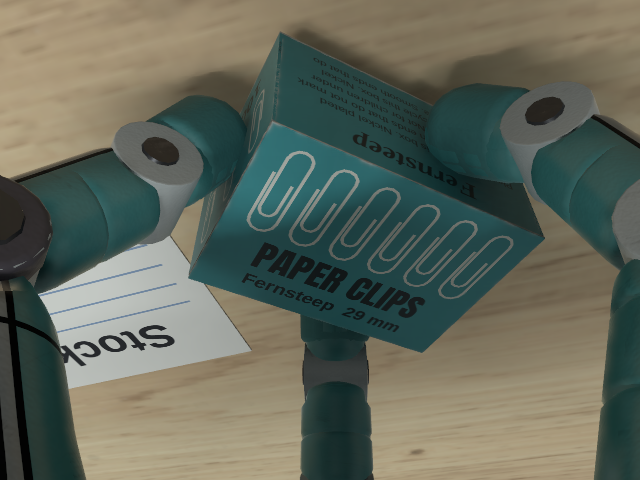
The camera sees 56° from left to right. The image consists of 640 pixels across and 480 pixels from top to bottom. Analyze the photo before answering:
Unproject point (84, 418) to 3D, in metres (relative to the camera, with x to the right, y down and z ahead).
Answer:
(-0.091, 0.069, 0.231)

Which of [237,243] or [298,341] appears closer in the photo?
[237,243]

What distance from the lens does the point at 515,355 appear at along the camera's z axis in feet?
0.658

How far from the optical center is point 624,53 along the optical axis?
0.126 meters

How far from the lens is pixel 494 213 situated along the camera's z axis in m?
0.102

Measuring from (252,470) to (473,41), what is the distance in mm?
205

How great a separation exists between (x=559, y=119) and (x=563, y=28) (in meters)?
0.048

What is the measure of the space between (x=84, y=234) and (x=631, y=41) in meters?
0.114

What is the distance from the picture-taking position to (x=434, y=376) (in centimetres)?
20.9

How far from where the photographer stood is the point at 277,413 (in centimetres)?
22.7

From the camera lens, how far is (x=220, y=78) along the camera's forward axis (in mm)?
131

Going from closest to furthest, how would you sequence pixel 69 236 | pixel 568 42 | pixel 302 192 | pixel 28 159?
pixel 69 236, pixel 302 192, pixel 568 42, pixel 28 159

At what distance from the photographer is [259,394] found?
0.218 metres

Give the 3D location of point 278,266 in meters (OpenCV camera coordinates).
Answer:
(-0.008, 0.005, 0.109)

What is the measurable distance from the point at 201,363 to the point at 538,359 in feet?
0.374

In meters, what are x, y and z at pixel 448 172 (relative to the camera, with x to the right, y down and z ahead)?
(0.022, -0.012, 0.104)

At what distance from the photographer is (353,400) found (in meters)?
0.125

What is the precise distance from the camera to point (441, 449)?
0.246 metres

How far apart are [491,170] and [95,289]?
127mm

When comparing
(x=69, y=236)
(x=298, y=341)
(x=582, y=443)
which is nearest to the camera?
(x=69, y=236)

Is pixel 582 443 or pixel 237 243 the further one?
pixel 582 443

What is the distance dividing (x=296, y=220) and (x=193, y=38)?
0.051 m

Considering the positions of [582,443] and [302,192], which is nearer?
[302,192]
